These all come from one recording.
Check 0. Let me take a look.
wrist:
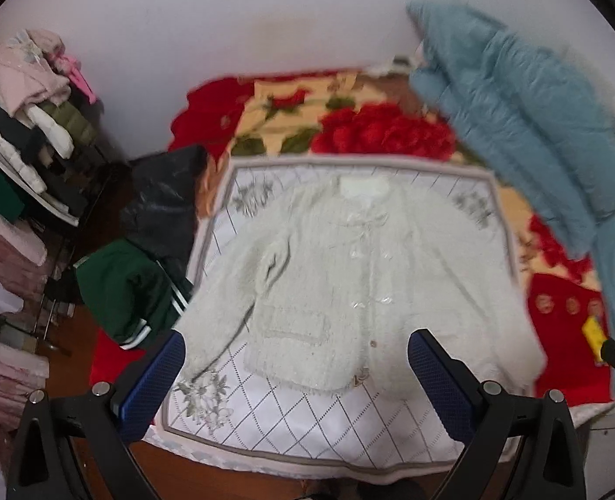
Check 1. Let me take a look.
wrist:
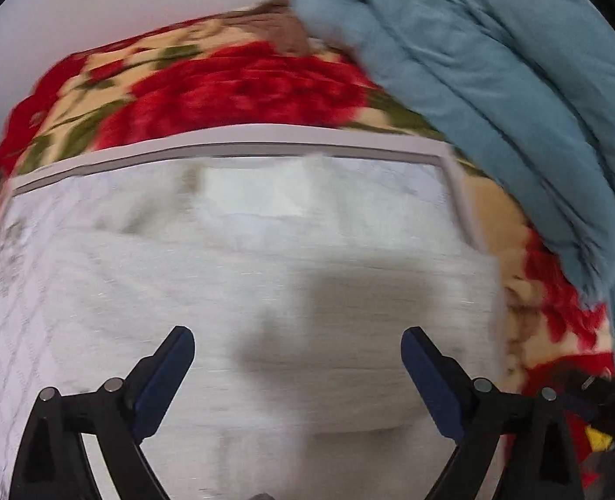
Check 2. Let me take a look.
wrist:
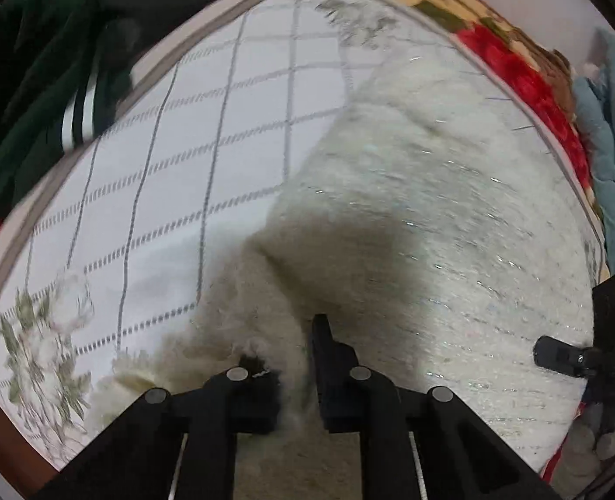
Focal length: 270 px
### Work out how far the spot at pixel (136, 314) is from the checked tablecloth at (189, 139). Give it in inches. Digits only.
5.7

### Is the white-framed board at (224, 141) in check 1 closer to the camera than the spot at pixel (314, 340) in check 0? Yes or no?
Yes.

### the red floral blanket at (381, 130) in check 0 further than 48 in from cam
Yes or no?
No.

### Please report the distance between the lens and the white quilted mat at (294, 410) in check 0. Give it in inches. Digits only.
19.7

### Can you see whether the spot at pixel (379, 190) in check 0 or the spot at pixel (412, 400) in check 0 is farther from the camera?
spot at pixel (379, 190) in check 0

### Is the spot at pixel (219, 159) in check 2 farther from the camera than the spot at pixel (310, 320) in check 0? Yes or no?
No.

